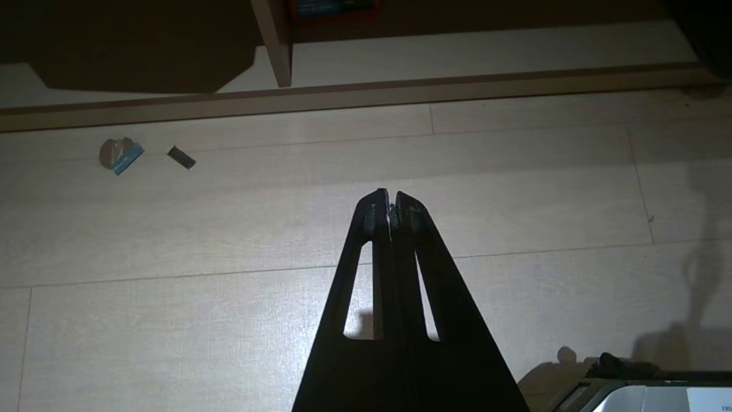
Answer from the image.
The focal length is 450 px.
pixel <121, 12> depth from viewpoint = 671 mm
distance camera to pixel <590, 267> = 657 mm
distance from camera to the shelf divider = 531 mm
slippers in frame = 0
